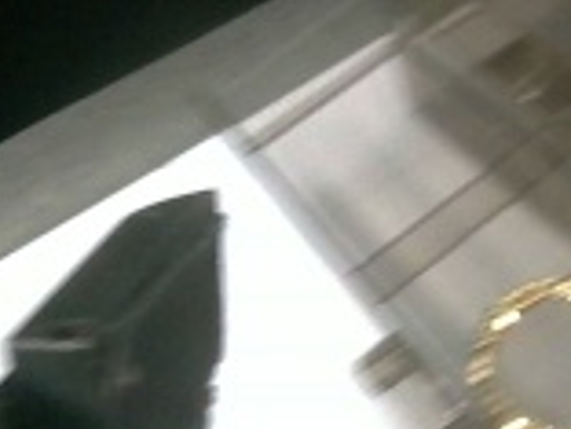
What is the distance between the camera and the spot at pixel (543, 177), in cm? about 22.5 centimetres
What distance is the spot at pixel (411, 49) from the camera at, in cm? about 26.3 centimetres
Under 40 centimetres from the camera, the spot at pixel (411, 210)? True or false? true
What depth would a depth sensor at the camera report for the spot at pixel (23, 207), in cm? about 117.3 centimetres
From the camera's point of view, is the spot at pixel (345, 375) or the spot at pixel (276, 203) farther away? the spot at pixel (276, 203)
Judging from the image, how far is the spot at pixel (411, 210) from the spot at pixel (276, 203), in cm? about 5.0 centimetres
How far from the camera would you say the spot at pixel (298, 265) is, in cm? about 26.3 centimetres
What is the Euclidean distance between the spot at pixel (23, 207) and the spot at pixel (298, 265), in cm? about 98.0 centimetres
